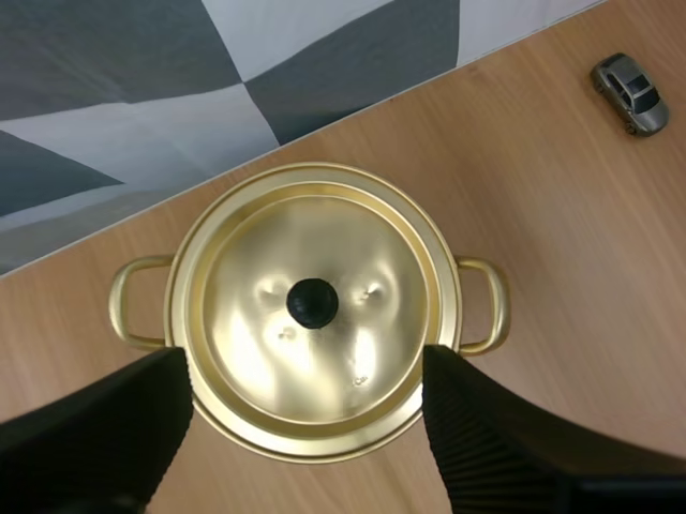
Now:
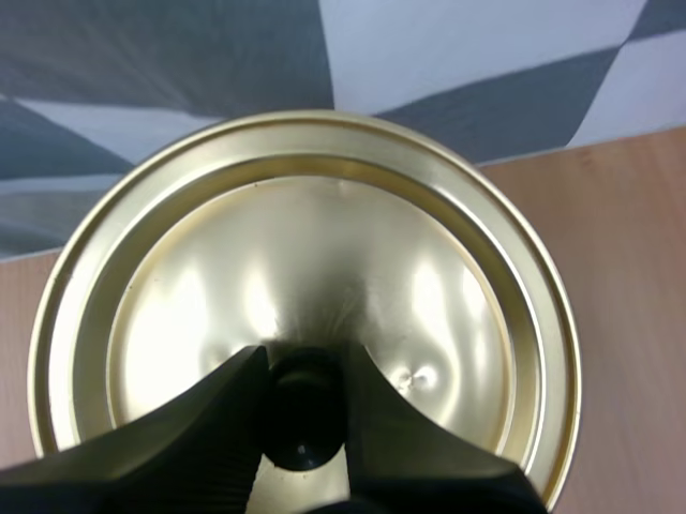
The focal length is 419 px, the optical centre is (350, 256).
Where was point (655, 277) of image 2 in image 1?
[555, 157]
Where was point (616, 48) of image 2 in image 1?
out of view
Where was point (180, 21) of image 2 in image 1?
[93, 26]
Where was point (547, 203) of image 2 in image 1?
[451, 118]
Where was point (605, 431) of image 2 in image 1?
[540, 292]
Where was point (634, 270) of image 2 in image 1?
[536, 155]
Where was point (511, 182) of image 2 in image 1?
[417, 108]
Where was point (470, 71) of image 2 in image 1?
[339, 17]
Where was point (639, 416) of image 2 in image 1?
[566, 273]
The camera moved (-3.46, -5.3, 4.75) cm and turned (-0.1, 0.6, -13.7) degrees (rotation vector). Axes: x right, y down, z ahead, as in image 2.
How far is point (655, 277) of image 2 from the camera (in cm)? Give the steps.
Same point in image 1: (555, 157)
Lens distortion: small
Without the rotation = (555, 157) rotated by (0.1, -0.6, 13.7) degrees = (567, 207)
Disparity in x = 567 - 655 = -88 px
Pixels from centre = 567 - 350 = 217 px
Depth = (focal length * move right - pixels from centre * move ahead) / disparity = (419 * (-3.46) - 217 * 4.75) / (-88) = (-1449.74 - 1030.75) / (-88) = -2480.49 / (-88) = 28.2 cm
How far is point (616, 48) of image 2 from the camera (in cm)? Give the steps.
Same point in image 1: out of view, so can't triangulate
Depth by eye: about 22.1 cm
